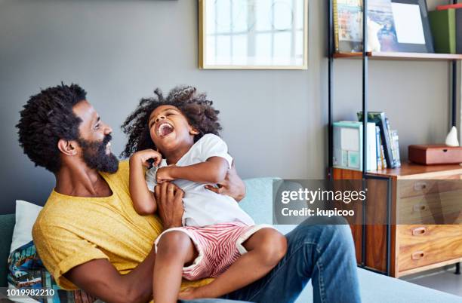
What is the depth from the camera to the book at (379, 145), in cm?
306.2
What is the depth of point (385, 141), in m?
3.092
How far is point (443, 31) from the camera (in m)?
3.451
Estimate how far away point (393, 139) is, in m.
3.127
